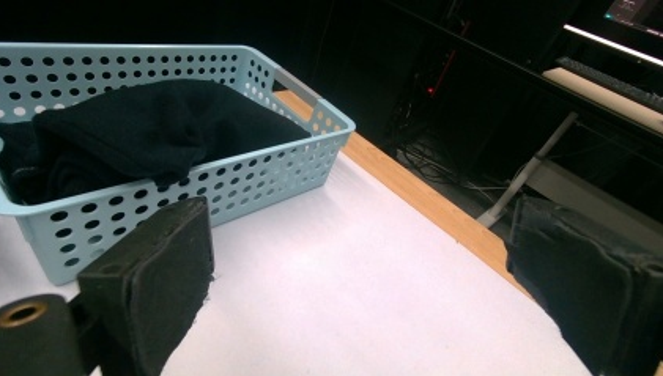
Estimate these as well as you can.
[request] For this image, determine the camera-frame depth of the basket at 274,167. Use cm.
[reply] Approximately 31.5 cm.
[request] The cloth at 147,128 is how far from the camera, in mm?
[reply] Approximately 205 mm.
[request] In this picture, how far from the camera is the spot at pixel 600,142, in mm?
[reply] Approximately 1365 mm.
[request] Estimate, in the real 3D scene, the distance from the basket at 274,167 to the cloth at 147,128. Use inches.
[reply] Approximately 4.9 in.
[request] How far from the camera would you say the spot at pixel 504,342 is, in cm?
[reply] Approximately 31.0 cm.
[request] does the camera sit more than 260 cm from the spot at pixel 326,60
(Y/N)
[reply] N.
